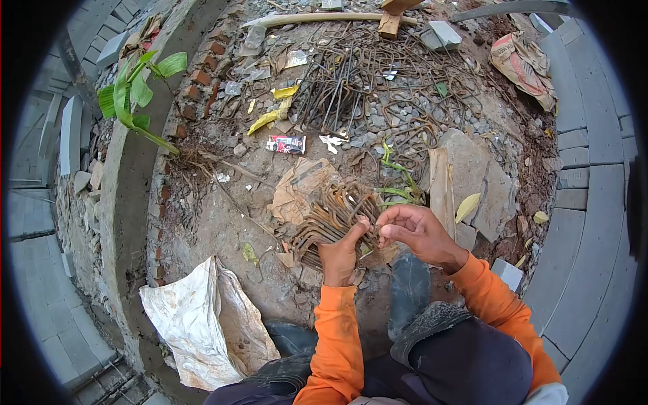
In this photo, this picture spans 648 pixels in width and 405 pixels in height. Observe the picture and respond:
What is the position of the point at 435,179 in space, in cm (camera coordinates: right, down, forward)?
(26.4, -7.0, 45.0)

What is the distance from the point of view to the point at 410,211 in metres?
0.299

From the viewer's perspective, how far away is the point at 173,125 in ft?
1.650

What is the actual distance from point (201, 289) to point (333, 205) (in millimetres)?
456

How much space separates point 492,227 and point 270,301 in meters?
0.700

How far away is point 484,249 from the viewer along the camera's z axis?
56.9 centimetres

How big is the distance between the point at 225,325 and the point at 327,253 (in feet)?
1.588

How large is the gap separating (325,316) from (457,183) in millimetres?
451

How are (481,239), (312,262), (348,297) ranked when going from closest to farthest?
(348,297) < (312,262) < (481,239)

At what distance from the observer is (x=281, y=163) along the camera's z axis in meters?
0.569

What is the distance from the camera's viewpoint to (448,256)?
268 millimetres

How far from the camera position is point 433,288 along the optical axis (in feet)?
1.696

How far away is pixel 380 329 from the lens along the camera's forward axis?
538 mm

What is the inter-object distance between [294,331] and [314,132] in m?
0.561

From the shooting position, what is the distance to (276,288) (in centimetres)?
56.3

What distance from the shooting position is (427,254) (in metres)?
0.273

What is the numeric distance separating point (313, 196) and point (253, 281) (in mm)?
304

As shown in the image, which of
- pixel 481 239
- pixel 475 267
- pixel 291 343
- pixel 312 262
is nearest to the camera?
pixel 475 267

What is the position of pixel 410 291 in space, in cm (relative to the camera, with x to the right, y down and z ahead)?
(21.2, 21.0, 46.6)

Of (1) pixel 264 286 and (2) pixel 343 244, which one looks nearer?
(2) pixel 343 244

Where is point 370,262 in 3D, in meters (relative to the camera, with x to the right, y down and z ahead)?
(0.116, 0.144, 0.527)

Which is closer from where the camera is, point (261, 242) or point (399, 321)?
point (399, 321)

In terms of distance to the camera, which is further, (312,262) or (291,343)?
(291,343)
